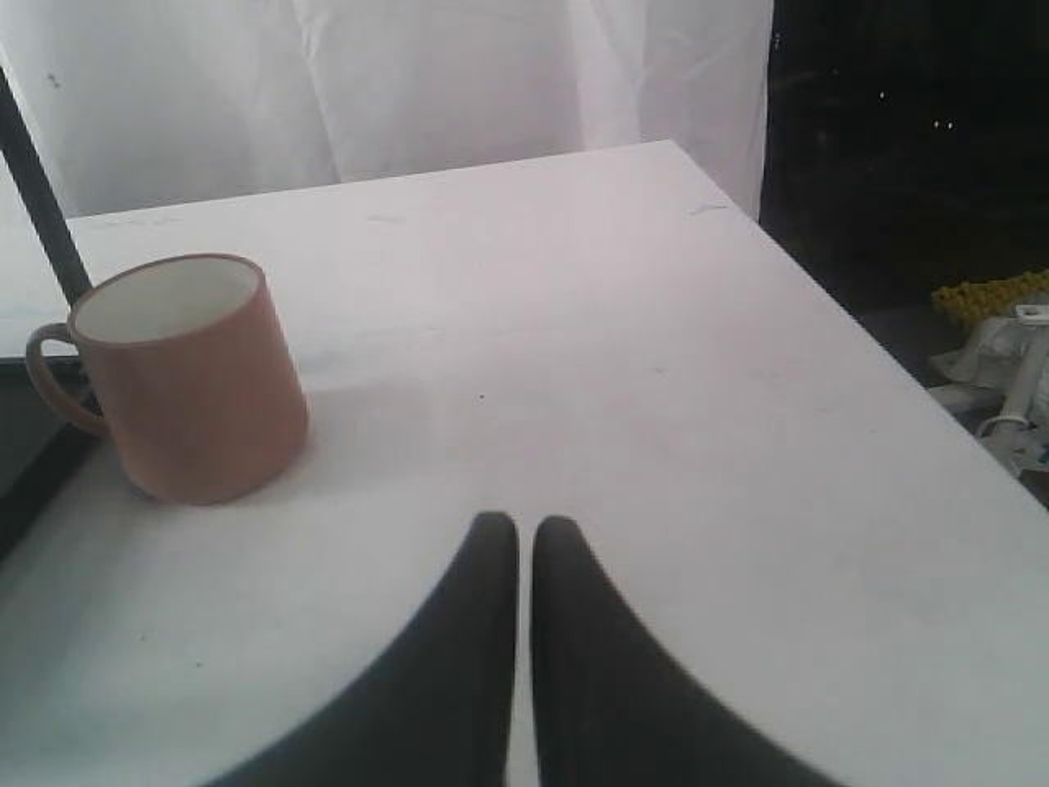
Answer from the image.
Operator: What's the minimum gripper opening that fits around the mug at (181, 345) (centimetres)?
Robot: It measures about 11.6 cm.
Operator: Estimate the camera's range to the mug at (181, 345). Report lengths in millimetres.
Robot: Maybe 349 mm.
